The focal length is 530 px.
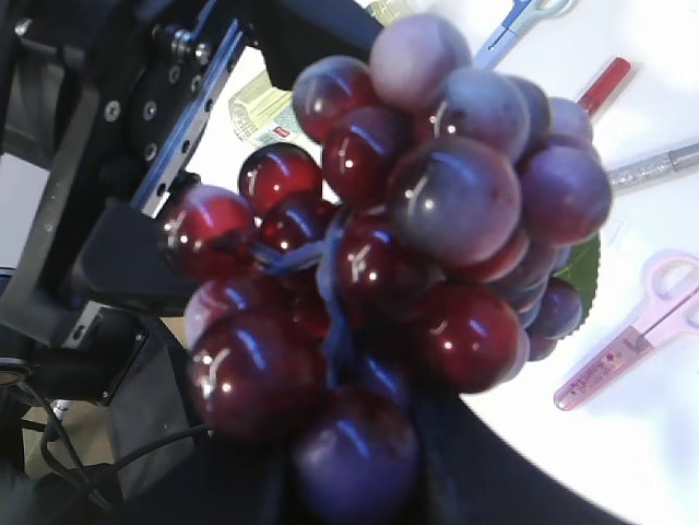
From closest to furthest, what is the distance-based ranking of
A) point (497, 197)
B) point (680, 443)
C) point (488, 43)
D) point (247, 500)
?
point (247, 500) < point (497, 197) < point (680, 443) < point (488, 43)

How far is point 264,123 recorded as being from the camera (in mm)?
517

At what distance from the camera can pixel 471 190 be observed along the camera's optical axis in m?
0.09

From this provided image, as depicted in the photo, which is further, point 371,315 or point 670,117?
point 670,117

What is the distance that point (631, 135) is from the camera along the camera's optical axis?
1.202 feet

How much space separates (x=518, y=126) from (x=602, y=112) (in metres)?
0.33

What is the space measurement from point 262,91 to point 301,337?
0.48 meters

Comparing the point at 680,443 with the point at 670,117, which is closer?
the point at 680,443

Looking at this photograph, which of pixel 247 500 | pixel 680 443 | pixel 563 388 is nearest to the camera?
pixel 247 500

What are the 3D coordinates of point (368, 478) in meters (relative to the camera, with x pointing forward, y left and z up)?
(0.072, -0.002, -0.032)

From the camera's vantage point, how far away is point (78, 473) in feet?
1.88

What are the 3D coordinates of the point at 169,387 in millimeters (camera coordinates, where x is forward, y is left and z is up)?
(562, 190, -152)

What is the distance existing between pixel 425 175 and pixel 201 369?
0.151 ft

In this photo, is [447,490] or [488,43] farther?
[488,43]

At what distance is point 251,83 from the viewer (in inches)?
21.22

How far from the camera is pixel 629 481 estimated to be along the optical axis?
0.32 meters

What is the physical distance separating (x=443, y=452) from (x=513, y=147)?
0.178 ft

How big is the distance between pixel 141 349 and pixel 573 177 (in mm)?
569

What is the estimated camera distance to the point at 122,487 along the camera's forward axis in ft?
1.92

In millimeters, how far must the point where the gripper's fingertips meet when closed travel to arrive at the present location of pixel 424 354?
30

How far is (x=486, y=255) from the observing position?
9.1cm

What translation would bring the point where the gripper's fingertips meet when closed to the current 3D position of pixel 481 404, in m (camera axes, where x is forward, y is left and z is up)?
(0.259, -0.092, -0.089)

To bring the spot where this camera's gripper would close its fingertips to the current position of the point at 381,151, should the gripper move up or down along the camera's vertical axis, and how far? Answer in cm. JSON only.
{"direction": "up", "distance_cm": 4.2}

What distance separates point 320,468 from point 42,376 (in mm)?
548

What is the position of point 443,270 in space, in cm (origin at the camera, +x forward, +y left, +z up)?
(9.7, -1.7, -0.5)

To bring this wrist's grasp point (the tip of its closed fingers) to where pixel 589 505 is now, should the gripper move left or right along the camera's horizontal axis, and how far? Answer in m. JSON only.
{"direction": "right", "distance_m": 0.029}

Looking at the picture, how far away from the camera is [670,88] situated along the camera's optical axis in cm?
35.9
